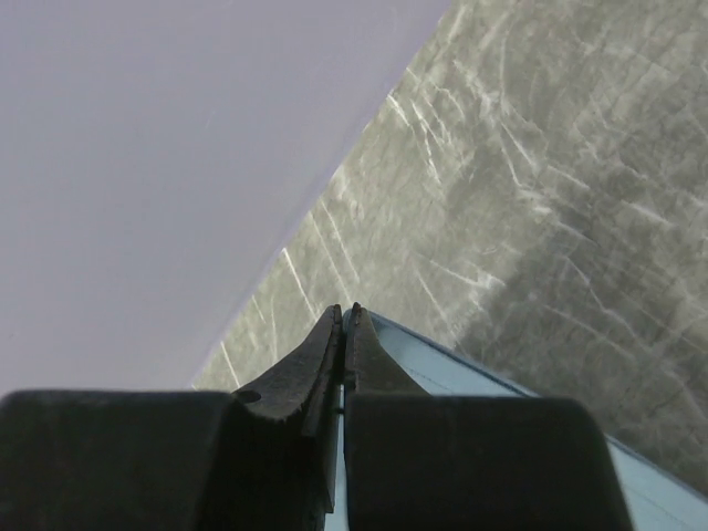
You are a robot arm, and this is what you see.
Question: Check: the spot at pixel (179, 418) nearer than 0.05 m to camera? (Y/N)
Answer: Y.

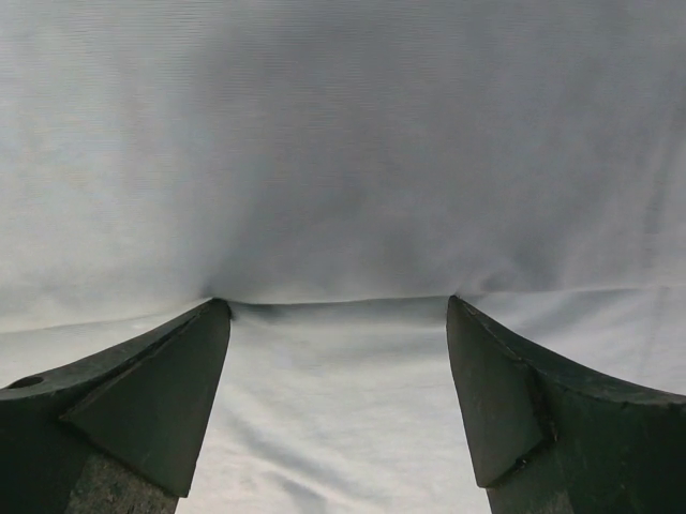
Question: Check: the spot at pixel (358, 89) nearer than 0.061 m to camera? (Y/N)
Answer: N.

